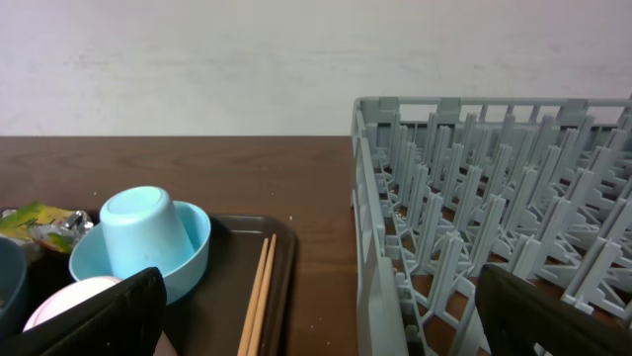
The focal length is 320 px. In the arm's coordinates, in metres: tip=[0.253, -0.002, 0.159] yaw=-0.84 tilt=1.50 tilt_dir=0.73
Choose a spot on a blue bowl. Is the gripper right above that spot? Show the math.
Blue bowl: at (89, 263)
Spot straight below the gripper: below the picture
Error right in the picture ≈ -0.204 m
Error up in the picture ≈ 0.143 m
Picture right, in the arm's axes = (cos(yaw), sin(yaw)) = (cos(-0.84), sin(-0.84)) = (0.667, -0.745)
Picture up, in the arm's axes = (-sin(yaw), cos(yaw)) = (0.745, 0.667)
Move = error right × picture right + error up × picture up = -0.204 × (0.667, -0.745) + 0.143 × (0.745, 0.667) = (-0.030, 0.247) m
Target = tip + move = (0.253, -0.002) + (-0.030, 0.247) = (0.223, 0.245) m
Length of the move = √((-0.030)² + 0.247²) = 0.249 m
Lined up (within 0.02 m)? 0.249 ≥ 0.02, so no
